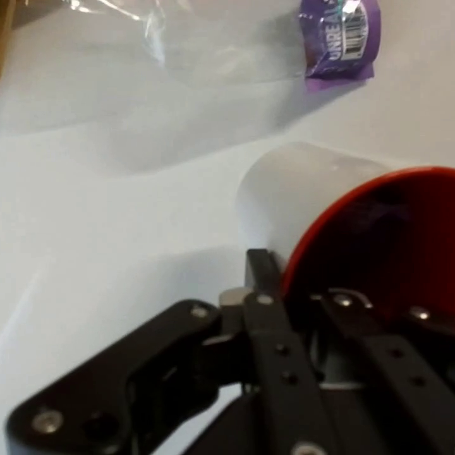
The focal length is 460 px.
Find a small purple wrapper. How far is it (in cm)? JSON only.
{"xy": [342, 41], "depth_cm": 25.7}
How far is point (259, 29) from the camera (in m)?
0.27
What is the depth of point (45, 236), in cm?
32.5
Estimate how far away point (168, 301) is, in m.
0.35
